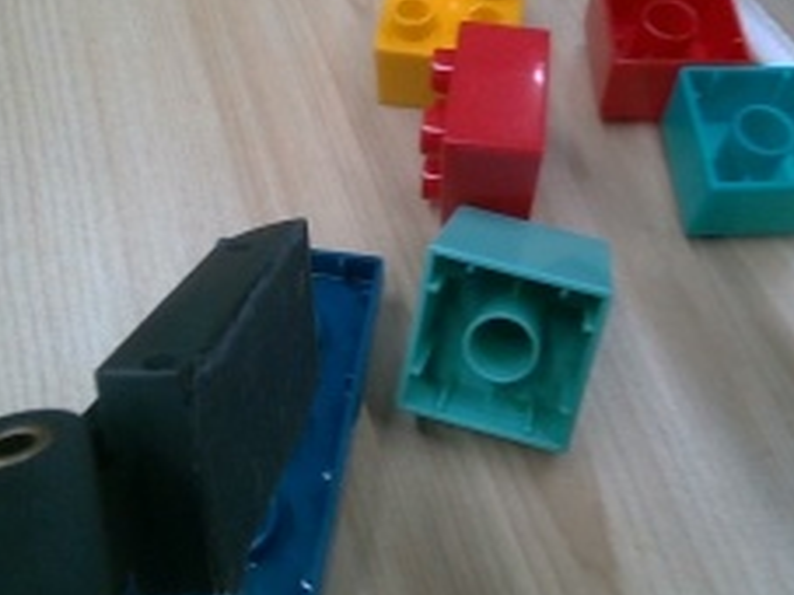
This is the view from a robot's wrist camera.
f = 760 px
- Is the red brick at (x=491, y=117) more than 1 centimeter in width?
= Yes
- Check which of the yellow brick at (x=438, y=12) and the red brick at (x=491, y=117) is farther from the camera.
= yellow brick
- What would a ruler say the red brick at (x=491, y=117) is, lengthwise, in centimetres? Roughly is fine. Digits only.
= 4
- The green brick at (x=508, y=327) and the teal brick at (x=757, y=148): distance, in centimetres? Roughly is fine. Digits only.
= 6
- What's the camera's distance to the green brick at (x=508, y=327), in centimetres? Roughly is fine. Digits only.
= 14
- Camera-to-blue brick at (x=320, y=488) range, in centimetres? Roughly is fine. Digits only.
= 13
